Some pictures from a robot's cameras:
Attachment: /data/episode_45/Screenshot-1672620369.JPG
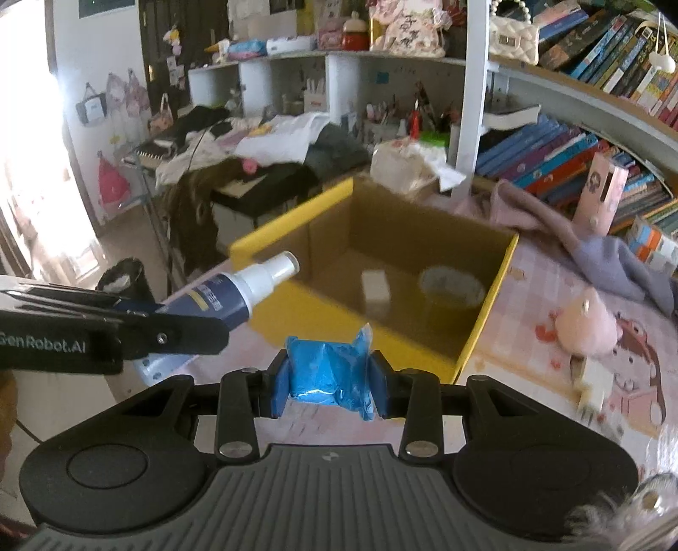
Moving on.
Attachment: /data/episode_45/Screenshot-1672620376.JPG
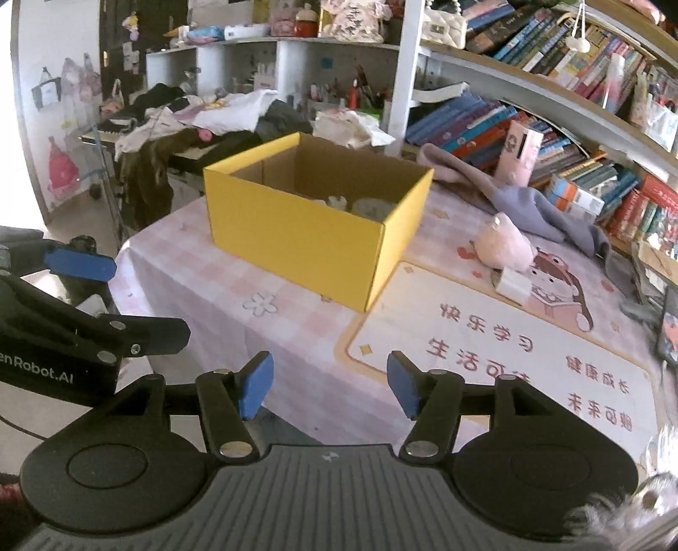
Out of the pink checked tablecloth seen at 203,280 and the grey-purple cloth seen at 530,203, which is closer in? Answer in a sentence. The closer one is the pink checked tablecloth.
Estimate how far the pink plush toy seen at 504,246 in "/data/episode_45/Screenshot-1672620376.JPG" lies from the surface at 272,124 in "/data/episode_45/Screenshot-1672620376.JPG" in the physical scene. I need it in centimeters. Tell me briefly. 64.3 cm or so.
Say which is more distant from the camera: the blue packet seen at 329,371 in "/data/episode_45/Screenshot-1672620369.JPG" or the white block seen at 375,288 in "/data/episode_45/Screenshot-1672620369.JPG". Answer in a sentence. The white block lies farther out.
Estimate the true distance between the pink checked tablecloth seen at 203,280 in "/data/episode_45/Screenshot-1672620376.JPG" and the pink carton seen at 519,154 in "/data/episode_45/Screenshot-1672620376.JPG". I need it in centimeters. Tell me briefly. Around 67.1 cm.
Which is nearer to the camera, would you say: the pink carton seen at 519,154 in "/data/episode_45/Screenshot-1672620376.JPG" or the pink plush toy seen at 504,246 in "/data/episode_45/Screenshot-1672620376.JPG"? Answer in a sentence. That's the pink plush toy.
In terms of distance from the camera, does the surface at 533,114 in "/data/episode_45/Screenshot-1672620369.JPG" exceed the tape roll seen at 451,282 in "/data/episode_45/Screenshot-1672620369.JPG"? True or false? True.
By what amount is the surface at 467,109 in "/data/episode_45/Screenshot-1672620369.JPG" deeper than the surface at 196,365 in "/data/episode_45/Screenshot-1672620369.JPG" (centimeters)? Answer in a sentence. I'd say 17.7 cm.
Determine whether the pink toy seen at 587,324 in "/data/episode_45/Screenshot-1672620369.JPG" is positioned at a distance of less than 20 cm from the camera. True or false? False.
